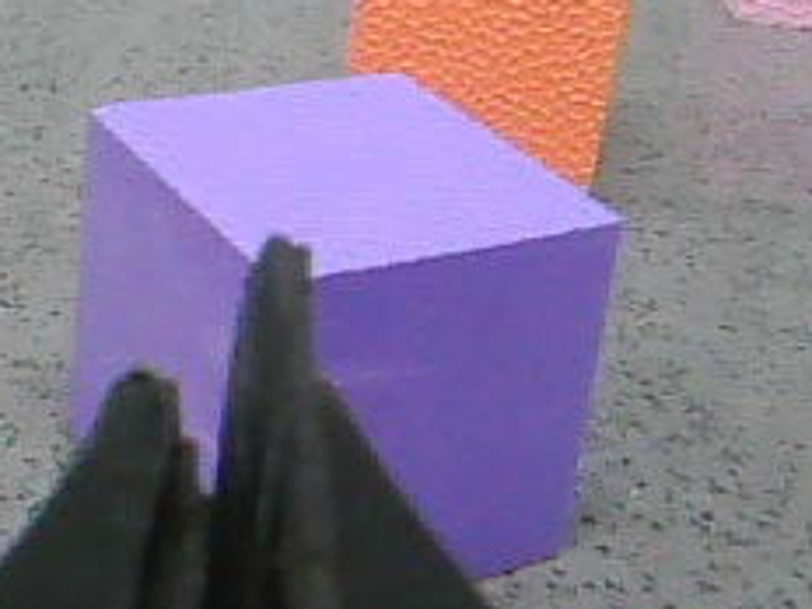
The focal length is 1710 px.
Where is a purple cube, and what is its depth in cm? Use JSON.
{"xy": [460, 257], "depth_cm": 23.6}
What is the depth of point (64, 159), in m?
0.394
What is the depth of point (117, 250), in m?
0.265
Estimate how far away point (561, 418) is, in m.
0.260
